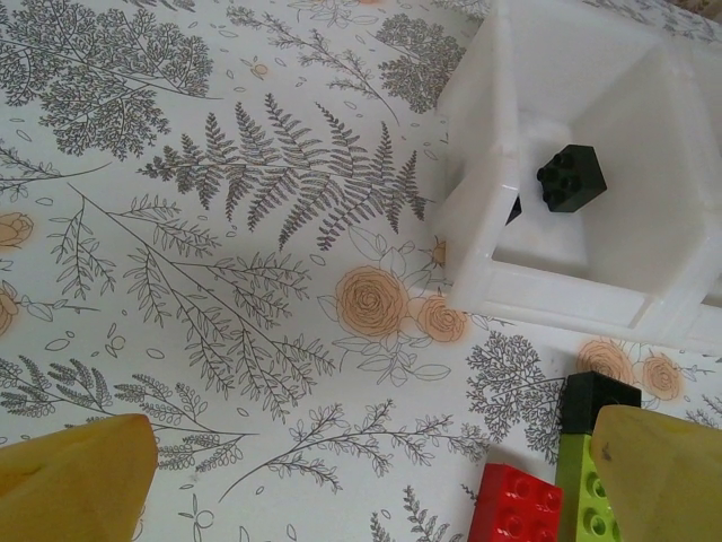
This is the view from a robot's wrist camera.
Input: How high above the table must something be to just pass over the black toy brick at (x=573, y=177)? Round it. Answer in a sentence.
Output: It reaches 4cm.
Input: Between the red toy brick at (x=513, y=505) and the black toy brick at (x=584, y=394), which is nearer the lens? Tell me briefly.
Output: The red toy brick, I think.
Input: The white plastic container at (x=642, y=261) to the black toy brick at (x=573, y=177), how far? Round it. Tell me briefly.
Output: About 6cm.
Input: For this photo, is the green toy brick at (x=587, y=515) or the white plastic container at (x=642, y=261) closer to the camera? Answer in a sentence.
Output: The green toy brick is the nearer one.
